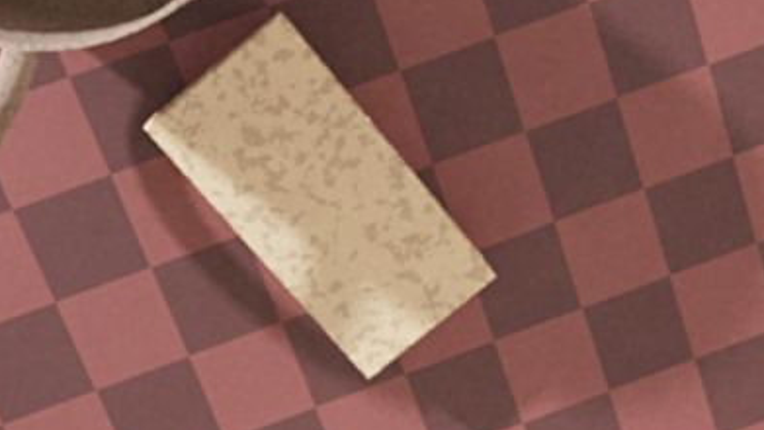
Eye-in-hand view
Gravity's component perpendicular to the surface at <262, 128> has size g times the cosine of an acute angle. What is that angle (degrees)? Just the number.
0
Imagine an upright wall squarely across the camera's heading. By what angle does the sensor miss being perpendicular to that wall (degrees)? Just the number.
13
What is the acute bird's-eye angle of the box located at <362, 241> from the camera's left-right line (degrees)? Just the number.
51
